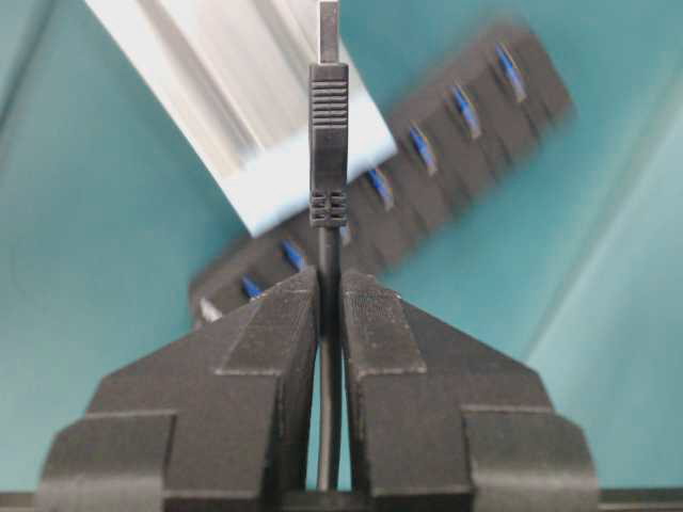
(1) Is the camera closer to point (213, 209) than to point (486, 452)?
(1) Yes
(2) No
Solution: 2
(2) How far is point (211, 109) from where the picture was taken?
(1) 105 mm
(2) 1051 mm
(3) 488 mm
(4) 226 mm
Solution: 4
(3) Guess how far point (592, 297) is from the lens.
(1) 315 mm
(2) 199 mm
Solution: 1
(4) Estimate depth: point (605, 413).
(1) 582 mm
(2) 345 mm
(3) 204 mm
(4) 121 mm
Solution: 2
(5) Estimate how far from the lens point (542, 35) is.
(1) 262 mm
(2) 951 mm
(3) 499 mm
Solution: 1
